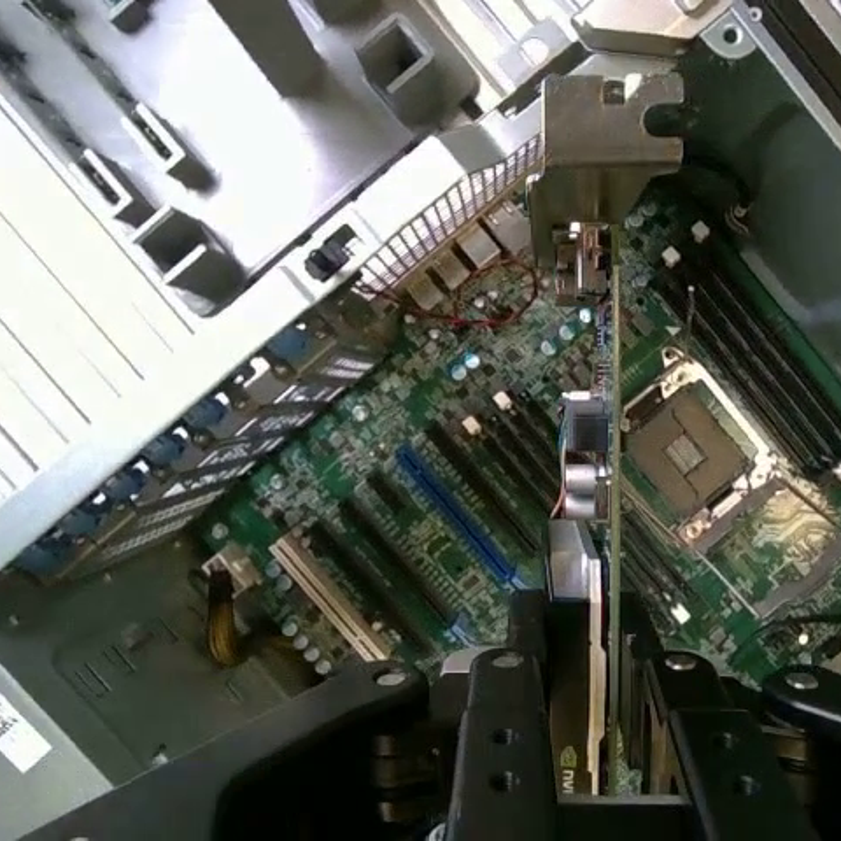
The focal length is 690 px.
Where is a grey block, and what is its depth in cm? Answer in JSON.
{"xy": [396, 60], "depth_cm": 36.5}
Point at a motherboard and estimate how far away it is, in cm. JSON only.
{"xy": [389, 530], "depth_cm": 37.6}
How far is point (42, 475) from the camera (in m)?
0.223
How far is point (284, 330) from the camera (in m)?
0.224
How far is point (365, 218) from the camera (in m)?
0.220
